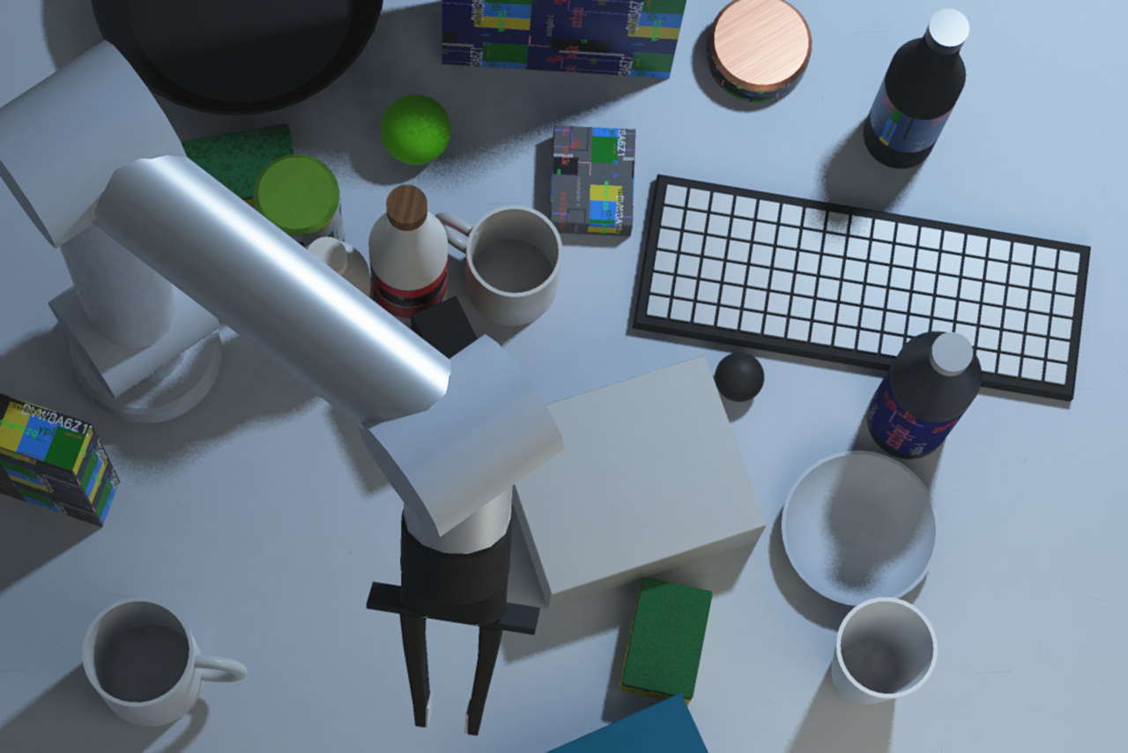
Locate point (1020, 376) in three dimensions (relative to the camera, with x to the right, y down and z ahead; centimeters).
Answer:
(36.6, 0.0, 222.3)

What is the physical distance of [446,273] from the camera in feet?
7.054

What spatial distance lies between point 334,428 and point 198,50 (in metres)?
0.339

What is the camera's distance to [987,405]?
2.230m

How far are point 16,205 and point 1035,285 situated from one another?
826mm

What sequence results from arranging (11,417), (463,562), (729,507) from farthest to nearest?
(729,507) → (11,417) → (463,562)

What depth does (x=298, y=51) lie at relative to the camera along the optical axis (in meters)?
2.279

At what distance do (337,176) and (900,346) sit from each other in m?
0.475

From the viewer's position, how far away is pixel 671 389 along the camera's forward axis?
2160 millimetres

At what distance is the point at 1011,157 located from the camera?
228.7 centimetres

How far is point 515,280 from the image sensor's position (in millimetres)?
2236

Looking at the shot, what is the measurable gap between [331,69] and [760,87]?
34.9cm

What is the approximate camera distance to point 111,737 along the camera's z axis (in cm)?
212.9

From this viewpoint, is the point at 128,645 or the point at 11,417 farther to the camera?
the point at 128,645

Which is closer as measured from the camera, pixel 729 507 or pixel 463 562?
pixel 463 562

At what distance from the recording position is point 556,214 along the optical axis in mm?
2227

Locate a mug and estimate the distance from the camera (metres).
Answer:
(150, 662), 2.142 metres

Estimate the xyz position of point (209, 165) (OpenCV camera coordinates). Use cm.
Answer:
(-28.5, -17.0, 222.8)
